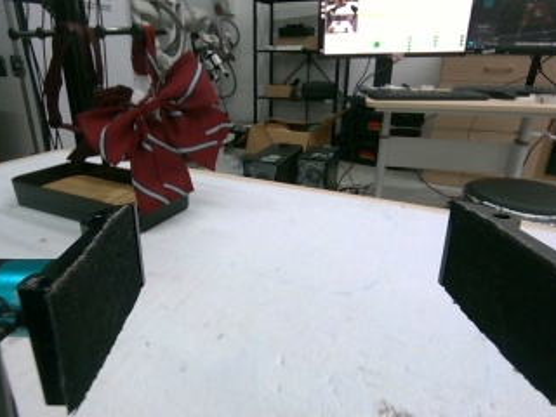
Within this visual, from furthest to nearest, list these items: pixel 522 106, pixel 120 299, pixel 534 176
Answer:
1. pixel 534 176
2. pixel 522 106
3. pixel 120 299

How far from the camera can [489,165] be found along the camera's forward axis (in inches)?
72.48

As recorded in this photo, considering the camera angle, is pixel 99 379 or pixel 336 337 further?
pixel 336 337

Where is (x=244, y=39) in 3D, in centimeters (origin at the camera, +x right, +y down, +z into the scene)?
(-31.3, -153.7, 339.8)

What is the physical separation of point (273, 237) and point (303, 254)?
41mm

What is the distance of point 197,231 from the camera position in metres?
0.370

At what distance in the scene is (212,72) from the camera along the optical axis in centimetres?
308.1

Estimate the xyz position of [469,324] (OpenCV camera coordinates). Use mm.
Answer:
(125, 76, 256)

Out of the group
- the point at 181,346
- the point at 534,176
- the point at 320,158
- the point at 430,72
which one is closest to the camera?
the point at 181,346

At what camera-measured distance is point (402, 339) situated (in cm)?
24.0

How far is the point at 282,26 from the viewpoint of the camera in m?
3.219

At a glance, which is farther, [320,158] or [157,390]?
[320,158]

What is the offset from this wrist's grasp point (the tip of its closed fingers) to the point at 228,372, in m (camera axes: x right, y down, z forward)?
(-0.029, 0.084, 0.096)

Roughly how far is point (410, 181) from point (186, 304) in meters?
2.600

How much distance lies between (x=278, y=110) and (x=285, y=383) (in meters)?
3.467

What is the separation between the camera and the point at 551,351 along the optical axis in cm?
7.1

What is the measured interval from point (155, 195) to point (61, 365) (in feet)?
1.006

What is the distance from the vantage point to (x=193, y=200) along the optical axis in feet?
1.473

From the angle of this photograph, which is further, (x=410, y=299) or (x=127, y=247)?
(x=410, y=299)

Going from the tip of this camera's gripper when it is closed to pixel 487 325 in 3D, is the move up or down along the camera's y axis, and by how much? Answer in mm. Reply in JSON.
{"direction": "down", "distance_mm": 18}

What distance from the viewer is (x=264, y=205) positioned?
0.439 m

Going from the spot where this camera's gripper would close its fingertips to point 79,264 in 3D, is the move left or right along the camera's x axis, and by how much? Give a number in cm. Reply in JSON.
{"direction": "left", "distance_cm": 3.7}

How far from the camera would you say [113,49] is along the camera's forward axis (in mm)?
2303

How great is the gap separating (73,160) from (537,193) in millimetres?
1249

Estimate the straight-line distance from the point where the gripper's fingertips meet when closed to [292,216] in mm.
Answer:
301

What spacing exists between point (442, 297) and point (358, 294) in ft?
0.196

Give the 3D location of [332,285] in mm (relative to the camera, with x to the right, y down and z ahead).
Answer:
(41, 59, 293)
